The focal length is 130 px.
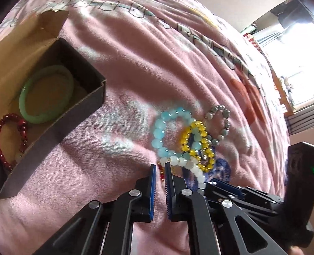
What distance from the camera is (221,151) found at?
0.603 feet

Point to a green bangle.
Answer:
[46, 95]

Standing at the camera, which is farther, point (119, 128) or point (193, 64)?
point (193, 64)

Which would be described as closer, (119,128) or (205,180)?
(119,128)

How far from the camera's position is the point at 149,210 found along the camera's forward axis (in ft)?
0.220

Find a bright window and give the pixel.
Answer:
(303,55)

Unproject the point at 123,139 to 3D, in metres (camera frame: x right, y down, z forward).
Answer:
(-0.034, 0.012, 0.125)

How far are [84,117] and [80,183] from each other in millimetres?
63

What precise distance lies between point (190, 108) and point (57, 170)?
0.552 feet

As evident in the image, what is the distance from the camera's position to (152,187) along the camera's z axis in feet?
0.289

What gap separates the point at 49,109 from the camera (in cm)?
9.9

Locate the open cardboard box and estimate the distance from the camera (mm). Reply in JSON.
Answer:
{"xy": [53, 126], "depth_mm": 73}

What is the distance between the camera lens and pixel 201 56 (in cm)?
21.2

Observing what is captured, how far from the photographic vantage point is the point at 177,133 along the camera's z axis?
0.153 meters

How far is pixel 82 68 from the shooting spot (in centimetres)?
10.1

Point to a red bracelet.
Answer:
(10,139)

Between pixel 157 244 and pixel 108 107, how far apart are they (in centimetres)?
16.4

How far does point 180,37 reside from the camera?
0.666ft

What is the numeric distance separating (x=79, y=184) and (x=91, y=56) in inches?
5.74

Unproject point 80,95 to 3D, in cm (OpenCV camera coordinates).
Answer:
(-8.1, -3.5, 11.9)

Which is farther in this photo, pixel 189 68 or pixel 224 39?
pixel 224 39
